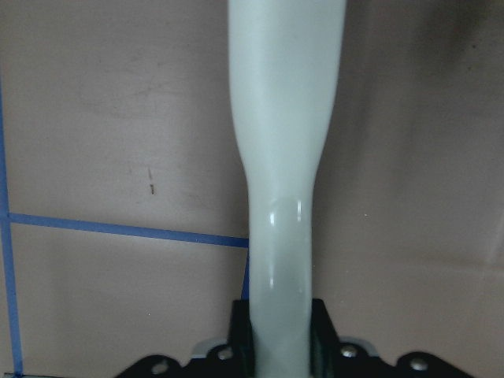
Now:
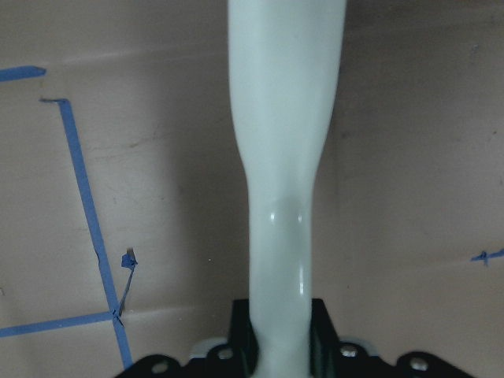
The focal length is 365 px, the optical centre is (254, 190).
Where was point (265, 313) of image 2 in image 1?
moved
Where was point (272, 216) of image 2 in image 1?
moved
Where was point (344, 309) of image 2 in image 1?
[472, 300]
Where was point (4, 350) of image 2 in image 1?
[128, 251]
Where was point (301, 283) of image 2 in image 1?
moved
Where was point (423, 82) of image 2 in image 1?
out of view
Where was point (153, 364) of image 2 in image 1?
on the gripper
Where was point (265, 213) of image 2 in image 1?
moved
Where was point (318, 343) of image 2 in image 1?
on the gripper
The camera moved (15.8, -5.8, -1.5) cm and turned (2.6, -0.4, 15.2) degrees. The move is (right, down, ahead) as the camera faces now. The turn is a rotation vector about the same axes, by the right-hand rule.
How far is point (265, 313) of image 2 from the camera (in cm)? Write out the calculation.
In image 1: it moved, so can't triangulate
Depth ≈ 13.3 cm
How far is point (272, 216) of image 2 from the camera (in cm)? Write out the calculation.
In image 1: it moved, so can't triangulate
Depth ≈ 13.2 cm
